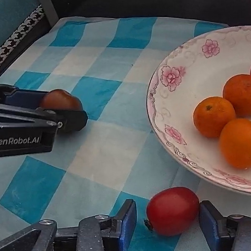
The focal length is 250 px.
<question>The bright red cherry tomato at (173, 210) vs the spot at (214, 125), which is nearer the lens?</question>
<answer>The bright red cherry tomato at (173, 210)</answer>
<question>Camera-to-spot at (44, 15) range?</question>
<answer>Approx. 41.7 cm</answer>
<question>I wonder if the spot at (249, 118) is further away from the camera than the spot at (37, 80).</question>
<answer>No</answer>
